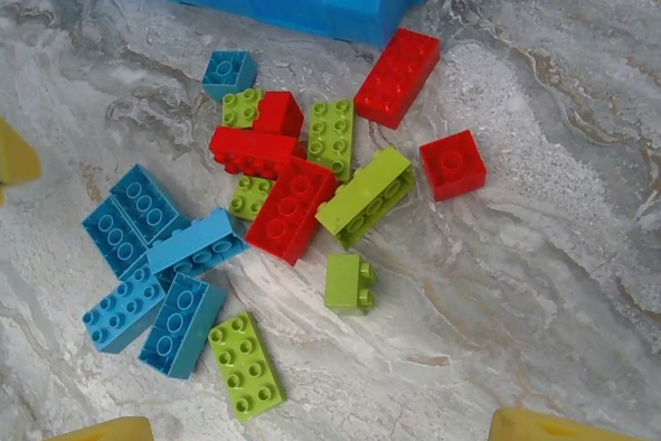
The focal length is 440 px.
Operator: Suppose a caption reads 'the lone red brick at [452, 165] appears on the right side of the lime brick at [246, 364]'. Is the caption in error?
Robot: No.
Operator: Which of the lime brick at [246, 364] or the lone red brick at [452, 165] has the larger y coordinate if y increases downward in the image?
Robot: The lime brick.
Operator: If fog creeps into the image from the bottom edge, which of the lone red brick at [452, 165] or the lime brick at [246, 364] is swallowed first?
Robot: The lime brick.
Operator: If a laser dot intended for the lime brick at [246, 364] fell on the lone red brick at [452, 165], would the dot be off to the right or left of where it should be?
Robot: Right.
